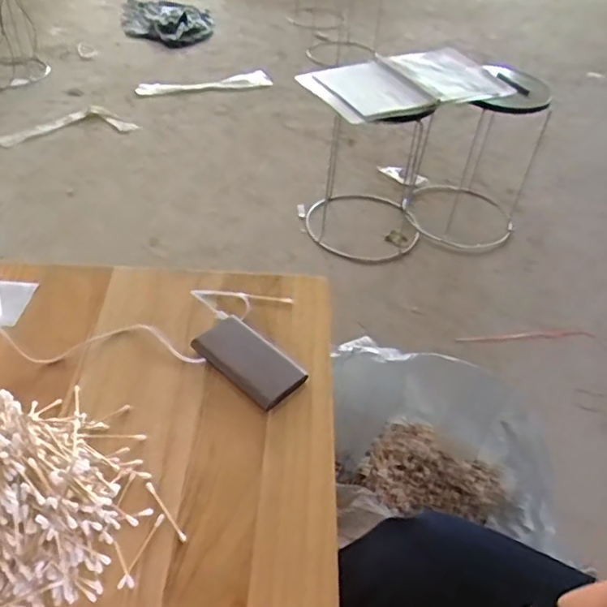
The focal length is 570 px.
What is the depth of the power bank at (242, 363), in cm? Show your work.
Edge pixels: (211, 327), (289, 395)
Actual size ≈ 12.1 cm
Size in the image = sqrt((289 - 211)^2 + (395 - 327)^2) = 103 px
Depth = focal length * actual size / size in the image = 570 * 12.1 / 103 = 67.0 cm
